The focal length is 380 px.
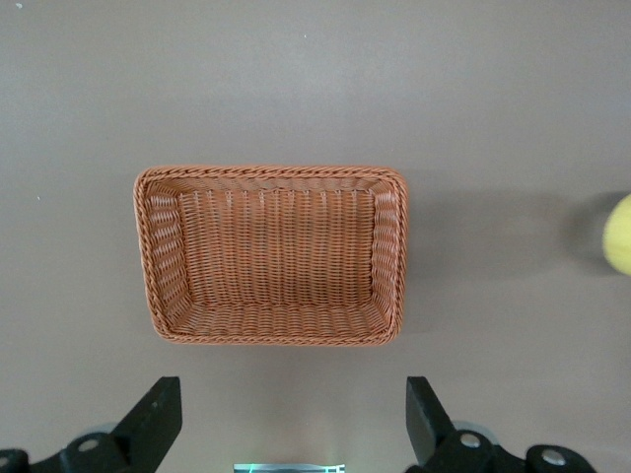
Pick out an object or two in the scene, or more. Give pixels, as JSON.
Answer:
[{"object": "tape", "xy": [621, 233]}]

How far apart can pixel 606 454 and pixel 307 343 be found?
0.555m

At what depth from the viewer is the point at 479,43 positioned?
0.479 meters

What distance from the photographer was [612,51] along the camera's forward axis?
47.9cm

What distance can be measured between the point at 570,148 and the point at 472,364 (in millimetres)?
343

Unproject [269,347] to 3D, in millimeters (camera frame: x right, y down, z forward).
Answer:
(-76, 165, 592)

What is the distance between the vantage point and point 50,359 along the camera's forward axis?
1.979ft

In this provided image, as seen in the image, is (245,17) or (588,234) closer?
(245,17)

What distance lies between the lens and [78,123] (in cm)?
51.1

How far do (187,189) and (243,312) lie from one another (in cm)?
19.3

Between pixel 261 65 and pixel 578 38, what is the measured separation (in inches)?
15.76

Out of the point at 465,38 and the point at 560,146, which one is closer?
the point at 465,38

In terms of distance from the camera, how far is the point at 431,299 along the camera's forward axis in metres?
0.568

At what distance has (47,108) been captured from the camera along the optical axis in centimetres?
50.6

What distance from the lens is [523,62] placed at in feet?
1.587

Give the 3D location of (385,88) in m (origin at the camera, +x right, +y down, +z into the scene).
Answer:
(0.087, -0.198, 0.494)

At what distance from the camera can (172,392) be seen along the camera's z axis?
0.142 m

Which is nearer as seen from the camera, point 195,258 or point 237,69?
point 237,69
